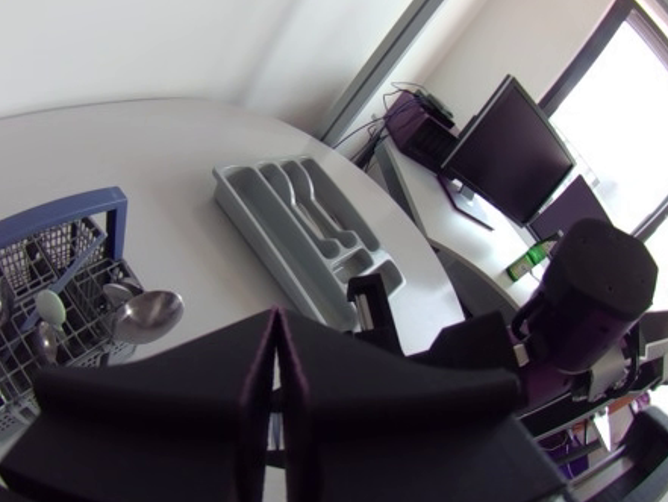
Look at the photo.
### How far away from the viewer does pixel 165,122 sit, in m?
approx. 0.622 m

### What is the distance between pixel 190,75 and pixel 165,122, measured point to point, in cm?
approx. 16.3 cm

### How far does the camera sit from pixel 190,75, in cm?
approx. 68.8 cm

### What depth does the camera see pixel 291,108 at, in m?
approx. 1.155 m

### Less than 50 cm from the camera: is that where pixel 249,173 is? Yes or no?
no

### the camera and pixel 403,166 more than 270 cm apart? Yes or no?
no

